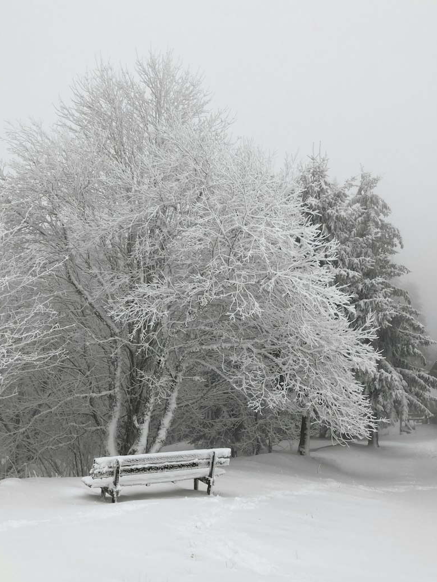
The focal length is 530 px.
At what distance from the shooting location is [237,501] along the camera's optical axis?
8.09 m

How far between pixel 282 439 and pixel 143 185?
426 inches

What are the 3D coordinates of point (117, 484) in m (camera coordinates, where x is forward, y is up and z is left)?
(7.64, -2.77, 1.45)

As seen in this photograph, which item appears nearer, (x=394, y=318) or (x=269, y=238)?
(x=269, y=238)

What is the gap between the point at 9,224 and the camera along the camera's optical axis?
11823mm

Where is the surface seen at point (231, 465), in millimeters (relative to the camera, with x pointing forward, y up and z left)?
(13175, -4316, -323)

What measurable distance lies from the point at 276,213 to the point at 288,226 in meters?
0.38

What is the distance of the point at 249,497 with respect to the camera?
28.7ft

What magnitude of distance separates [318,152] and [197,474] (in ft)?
43.5

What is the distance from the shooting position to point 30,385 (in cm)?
1460

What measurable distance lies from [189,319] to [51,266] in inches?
139

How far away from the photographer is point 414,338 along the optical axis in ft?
67.4

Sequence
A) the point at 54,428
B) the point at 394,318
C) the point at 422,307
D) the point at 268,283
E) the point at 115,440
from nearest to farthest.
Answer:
the point at 268,283, the point at 115,440, the point at 54,428, the point at 394,318, the point at 422,307

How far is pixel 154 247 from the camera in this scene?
449 inches

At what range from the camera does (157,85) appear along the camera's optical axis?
44.5 feet

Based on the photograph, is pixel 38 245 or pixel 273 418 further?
pixel 273 418

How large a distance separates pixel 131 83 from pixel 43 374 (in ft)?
26.1

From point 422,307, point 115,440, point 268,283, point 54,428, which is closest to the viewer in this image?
point 268,283

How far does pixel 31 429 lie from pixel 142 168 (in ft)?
25.7

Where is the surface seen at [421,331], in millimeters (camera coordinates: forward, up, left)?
(21343, -1652, -8260)

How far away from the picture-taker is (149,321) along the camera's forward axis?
40.0 ft

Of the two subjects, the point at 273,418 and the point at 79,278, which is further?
the point at 273,418

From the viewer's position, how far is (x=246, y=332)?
11.9 metres
